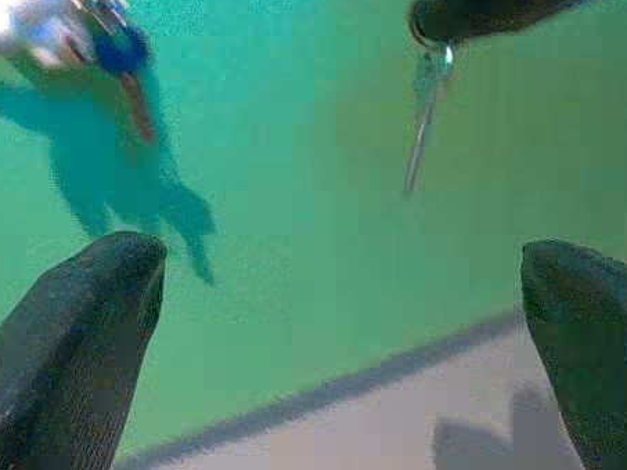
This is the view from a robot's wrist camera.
Find which of point (211, 415) and point (94, 253) lies farther from the camera.

point (211, 415)

Find which of point (537, 249) and point (43, 69) lies farther from the camera.

point (43, 69)

Find which of point (374, 401) and point (310, 55) lies farther from the camera.

point (374, 401)

What is the distance between point (537, 249) and point (310, 55), measured point to point in centimetres? Round it.

19

